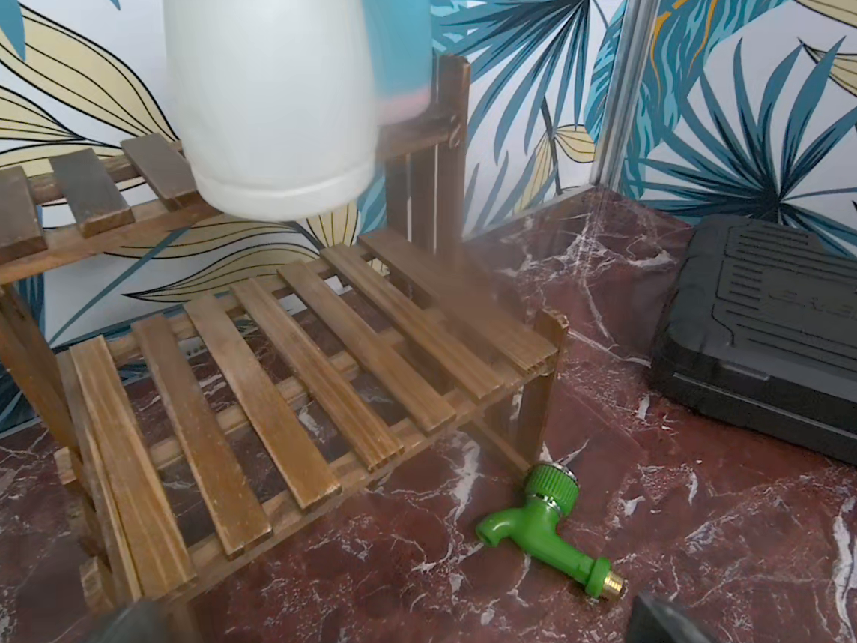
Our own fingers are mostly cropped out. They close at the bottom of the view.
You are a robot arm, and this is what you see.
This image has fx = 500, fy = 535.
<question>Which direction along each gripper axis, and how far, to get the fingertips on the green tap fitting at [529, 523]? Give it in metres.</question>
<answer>0.108 m right, 0.212 m down, 0.226 m forward</answer>
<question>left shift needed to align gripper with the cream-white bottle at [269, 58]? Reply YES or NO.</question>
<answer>YES</answer>
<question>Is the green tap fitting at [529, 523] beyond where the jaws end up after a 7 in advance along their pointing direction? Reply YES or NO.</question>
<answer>YES</answer>
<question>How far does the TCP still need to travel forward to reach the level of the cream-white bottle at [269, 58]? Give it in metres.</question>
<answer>Around 0.132 m</answer>
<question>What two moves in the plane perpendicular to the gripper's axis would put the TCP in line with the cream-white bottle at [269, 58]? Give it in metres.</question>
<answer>0.042 m left, 0.089 m up</answer>
